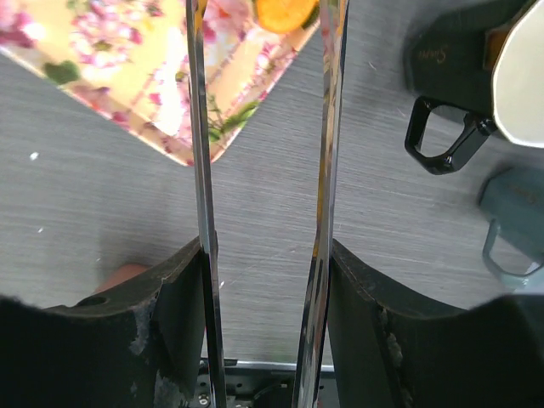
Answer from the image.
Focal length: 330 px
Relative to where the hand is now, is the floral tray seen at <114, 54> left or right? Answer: left
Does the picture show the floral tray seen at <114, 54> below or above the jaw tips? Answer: above
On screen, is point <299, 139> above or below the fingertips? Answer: above
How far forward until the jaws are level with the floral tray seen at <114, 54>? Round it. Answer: 14 cm
